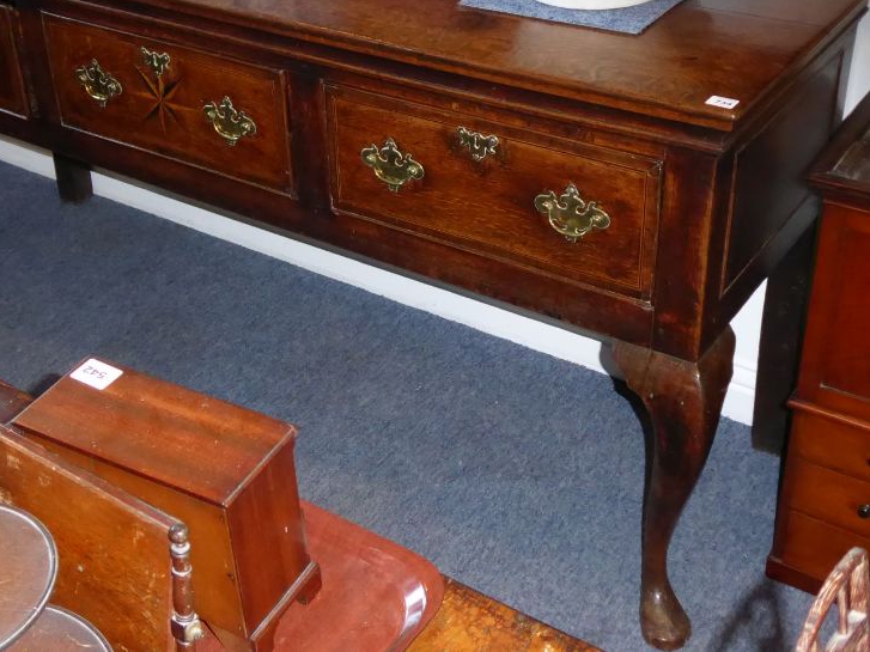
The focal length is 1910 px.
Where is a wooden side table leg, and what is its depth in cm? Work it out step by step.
Location: (782, 345)
Edge pixels: (765, 450), (808, 230)
Size in pixels = sqrt((808 - 765)^2 + (450 - 230)^2) = 224 px
True size: about 38.0 cm
Depth = focal length * true size / size in pixels = 1910 * 38.0 / 224 = 324.0 cm
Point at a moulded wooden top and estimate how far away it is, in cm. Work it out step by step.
Location: (159, 433)
Edge pixels: (25, 409), (272, 455)
Size in pixels = sqrt((272 - 25)^2 + (455 - 409)^2) = 251 px
True size: about 29.8 cm
Depth = focal length * true size / size in pixels = 1910 * 29.8 / 251 = 226.8 cm
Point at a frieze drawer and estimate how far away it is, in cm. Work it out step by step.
Location: (497, 189)
Edge pixels: (332, 136), (655, 237)
Size in pixels = sqrt((655 - 332)^2 + (237 - 136)^2) = 338 px
True size: about 48.1 cm
Depth = focal length * true size / size in pixels = 1910 * 48.1 / 338 = 271.8 cm
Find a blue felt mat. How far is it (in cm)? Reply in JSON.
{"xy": [596, 19], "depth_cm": 271.0}
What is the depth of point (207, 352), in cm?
373.6
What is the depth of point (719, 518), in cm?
321.1
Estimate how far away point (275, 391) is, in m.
3.60
